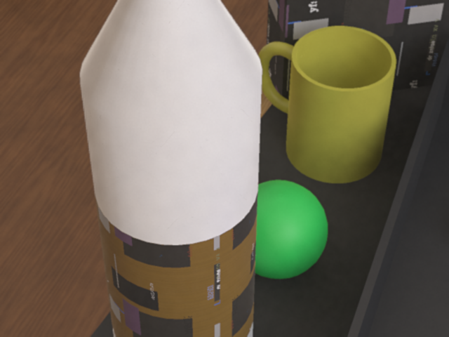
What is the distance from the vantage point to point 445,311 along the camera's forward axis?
0.663 metres

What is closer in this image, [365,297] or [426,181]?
[365,297]

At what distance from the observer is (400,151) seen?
2.545ft

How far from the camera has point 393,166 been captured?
76.4 centimetres

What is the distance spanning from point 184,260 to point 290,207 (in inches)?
5.82

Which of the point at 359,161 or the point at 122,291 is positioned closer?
the point at 122,291

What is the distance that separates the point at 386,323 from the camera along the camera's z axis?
656 millimetres

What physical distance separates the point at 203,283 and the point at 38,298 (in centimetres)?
122.4

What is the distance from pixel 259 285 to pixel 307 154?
0.377 feet

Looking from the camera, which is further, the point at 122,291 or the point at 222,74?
the point at 122,291

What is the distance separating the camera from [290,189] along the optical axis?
0.655m

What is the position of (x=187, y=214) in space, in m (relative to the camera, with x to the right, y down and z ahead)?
(-0.018, 0.023, 0.489)

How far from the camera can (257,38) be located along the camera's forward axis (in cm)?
221.8

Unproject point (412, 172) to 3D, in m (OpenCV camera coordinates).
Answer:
(0.125, 0.003, 0.659)

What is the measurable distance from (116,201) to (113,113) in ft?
0.193

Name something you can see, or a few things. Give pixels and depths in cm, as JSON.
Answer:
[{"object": "mug", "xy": [332, 116], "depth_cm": 70.4}]

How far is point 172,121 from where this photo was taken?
448mm

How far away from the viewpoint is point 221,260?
524 millimetres
